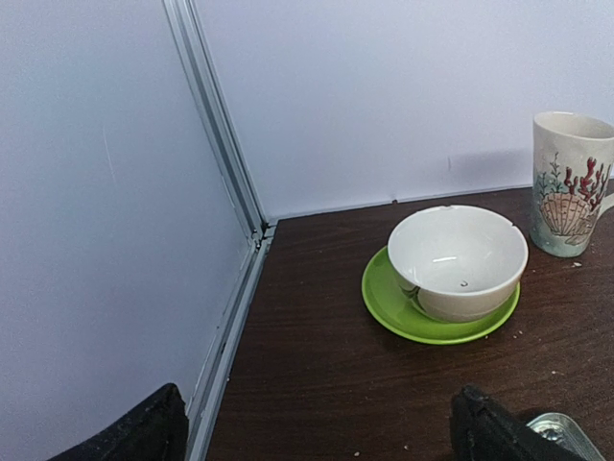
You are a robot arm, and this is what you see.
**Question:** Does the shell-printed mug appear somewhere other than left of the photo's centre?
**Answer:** Yes

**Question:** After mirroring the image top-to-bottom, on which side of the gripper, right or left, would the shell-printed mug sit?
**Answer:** Right

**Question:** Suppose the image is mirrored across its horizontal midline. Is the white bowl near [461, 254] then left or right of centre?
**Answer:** Right

